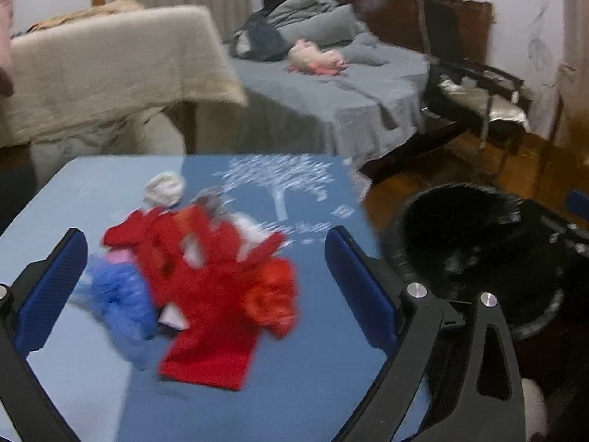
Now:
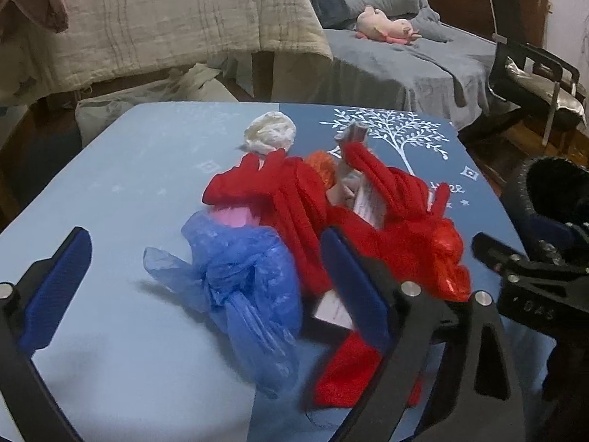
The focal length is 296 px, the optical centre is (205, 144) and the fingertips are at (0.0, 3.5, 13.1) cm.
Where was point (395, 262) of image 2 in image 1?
[211, 291]
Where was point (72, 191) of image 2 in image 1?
[23, 233]
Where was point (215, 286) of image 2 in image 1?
[99, 298]
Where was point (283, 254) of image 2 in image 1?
[139, 280]
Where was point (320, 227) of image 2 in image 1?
[167, 264]
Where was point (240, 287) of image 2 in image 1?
[114, 299]
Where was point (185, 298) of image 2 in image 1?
[89, 306]
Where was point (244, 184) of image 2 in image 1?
[127, 233]
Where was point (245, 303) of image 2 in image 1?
[117, 309]
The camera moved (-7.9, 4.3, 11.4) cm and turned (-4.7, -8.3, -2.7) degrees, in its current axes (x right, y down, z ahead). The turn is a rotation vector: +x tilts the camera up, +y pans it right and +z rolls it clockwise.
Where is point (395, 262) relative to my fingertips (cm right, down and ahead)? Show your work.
Match in image 1: (211, 291)
Lens distortion: too large to triangulate
Depth ≈ 13.8 cm
Right of the camera ≈ 11.2 cm
Down from the camera ≈ 6.9 cm
From the fingertips = (right, down, depth) − fingertips = (11.2, 6.9, 13.8) − (0.0, 3.5, 13.1) = (11.2, 3.4, 0.7) cm
Between the fingers? no
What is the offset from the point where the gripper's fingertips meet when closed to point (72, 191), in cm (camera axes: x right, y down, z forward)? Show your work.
Match in image 1: (23, 233)
Lens distortion: too large to triangulate
Depth ≈ 33.2 cm
Right of the camera ≈ -16.2 cm
Down from the camera ≈ 5.7 cm
From the fingertips = (right, down, depth) − fingertips = (-16.2, 5.7, 33.2) − (0.0, 3.5, 13.1) = (-16.2, 2.2, 20.1) cm
Between the fingers? no
